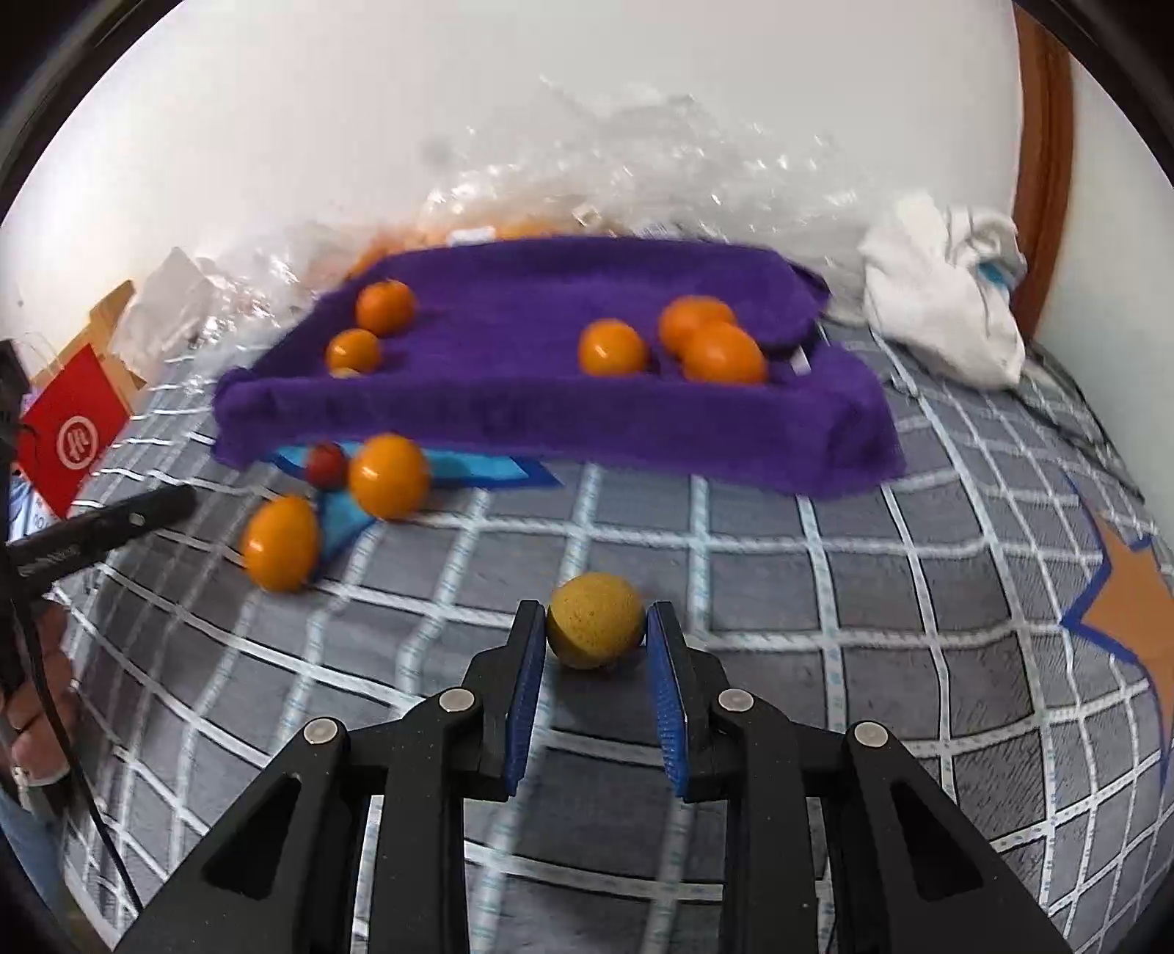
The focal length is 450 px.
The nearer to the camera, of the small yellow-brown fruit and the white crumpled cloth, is the small yellow-brown fruit.
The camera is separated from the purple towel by seventeen centimetres.
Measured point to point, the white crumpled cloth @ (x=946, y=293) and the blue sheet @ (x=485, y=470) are twenty-nine centimetres apart.
